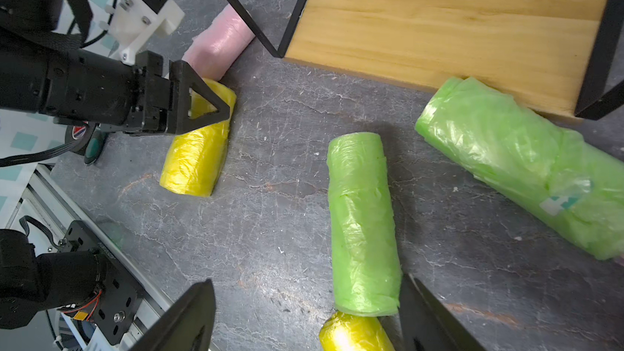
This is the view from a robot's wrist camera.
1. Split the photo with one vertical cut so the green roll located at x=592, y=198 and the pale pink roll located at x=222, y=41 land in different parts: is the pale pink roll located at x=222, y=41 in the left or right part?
left
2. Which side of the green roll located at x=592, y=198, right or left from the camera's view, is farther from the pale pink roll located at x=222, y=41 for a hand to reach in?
right
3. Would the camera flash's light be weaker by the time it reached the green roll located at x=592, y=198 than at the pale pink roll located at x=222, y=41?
no
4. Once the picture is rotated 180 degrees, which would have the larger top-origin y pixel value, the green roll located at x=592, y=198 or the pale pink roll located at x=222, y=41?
the pale pink roll
